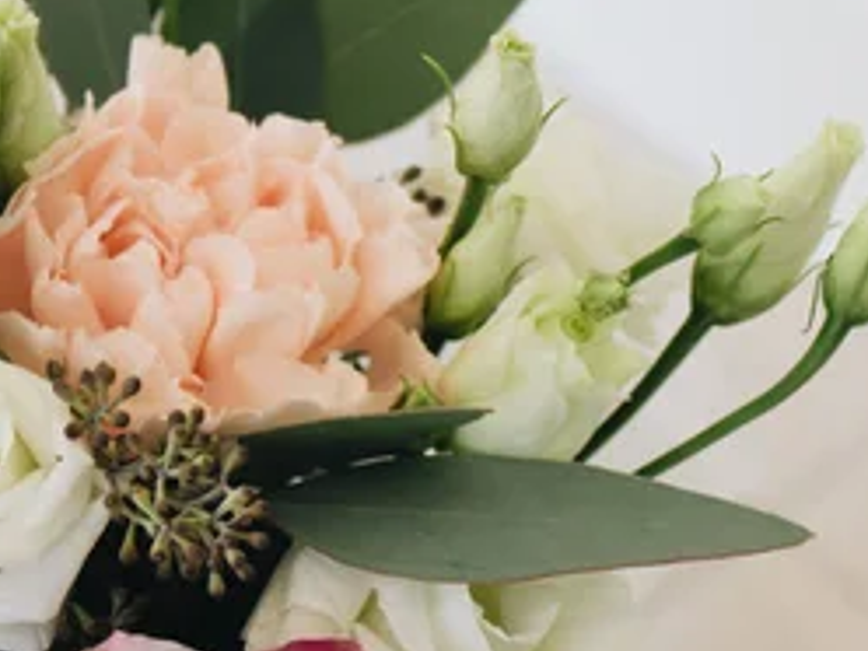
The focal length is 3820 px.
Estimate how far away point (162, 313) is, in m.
0.57
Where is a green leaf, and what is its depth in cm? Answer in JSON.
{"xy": [512, 519], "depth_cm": 57.7}
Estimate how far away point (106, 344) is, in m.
0.57
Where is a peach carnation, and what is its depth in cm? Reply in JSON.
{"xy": [201, 253], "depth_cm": 57.2}
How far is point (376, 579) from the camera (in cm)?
57.8
